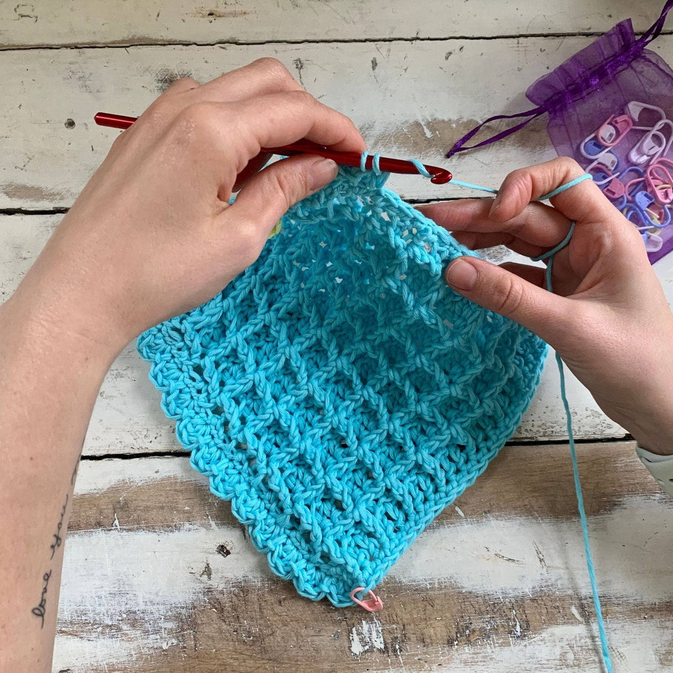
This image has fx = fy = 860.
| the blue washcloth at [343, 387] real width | 18.5 cm |
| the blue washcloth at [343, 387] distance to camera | 38.2 cm |
